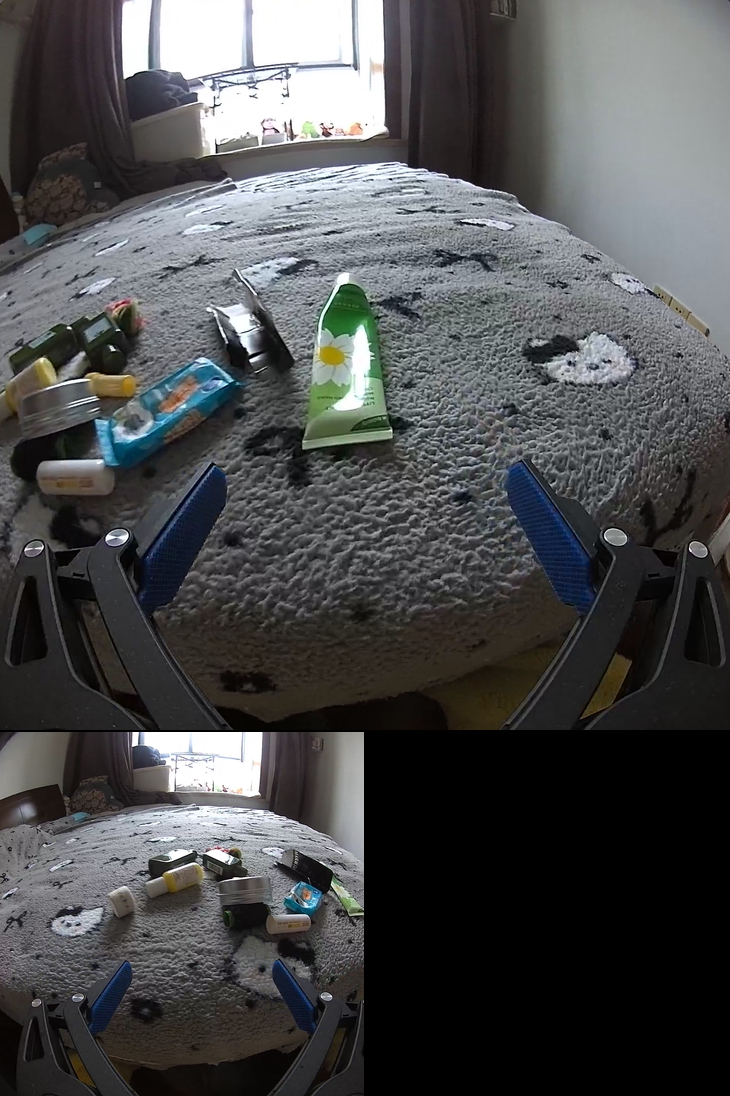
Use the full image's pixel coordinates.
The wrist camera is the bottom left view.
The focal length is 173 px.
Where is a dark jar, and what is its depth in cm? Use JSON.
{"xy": [245, 915], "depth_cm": 18.3}
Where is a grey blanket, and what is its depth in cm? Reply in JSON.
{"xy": [175, 956], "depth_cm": 15.9}
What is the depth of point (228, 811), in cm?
100.9
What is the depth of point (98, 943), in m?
0.164
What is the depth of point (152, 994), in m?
0.134
